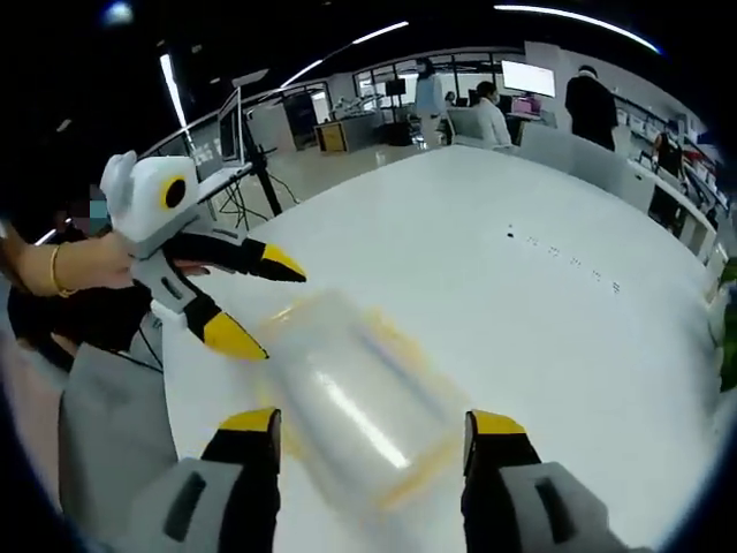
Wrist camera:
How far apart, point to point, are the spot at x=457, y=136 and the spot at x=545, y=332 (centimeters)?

Roughly 215 centimeters in a straight line.

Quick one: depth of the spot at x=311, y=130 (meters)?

Somewhere near 4.77 meters.

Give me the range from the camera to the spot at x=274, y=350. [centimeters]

About 28 centimeters from the camera.

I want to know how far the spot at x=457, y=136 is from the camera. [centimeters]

It's 170 centimeters away.

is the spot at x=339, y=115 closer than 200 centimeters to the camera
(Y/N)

N

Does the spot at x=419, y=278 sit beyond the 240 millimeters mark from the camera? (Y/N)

Y

